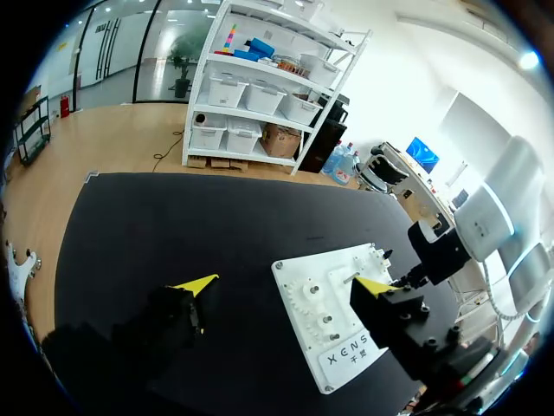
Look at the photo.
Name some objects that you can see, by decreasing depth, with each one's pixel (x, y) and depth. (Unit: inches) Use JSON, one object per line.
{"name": "computer monitor", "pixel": [417, 149], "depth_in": 86.9}
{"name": "large water bottle", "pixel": [343, 172], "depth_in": 77.1}
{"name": "large water bottle", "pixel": [334, 159], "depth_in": 76.6}
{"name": "white storage shelf", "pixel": [259, 154], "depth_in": 62.1}
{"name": "brown cardboard box", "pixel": [277, 140], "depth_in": 60.2}
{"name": "clear plastic storage bin", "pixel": [243, 133], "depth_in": 52.2}
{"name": "clear plastic storage bin", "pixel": [294, 108], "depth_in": 51.2}
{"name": "clear plastic storage bin", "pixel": [208, 135], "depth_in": 48.6}
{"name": "black office chair", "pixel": [378, 174], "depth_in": 47.1}
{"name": "clear plastic storage bin", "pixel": [263, 97], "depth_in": 45.6}
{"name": "white storage shelf", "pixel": [283, 74], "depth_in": 41.5}
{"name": "white storage shelf", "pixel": [202, 105], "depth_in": 40.3}
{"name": "clear plastic storage bin", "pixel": [226, 89], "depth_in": 39.5}
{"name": "white gear assembly board", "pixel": [335, 344], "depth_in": 9.1}

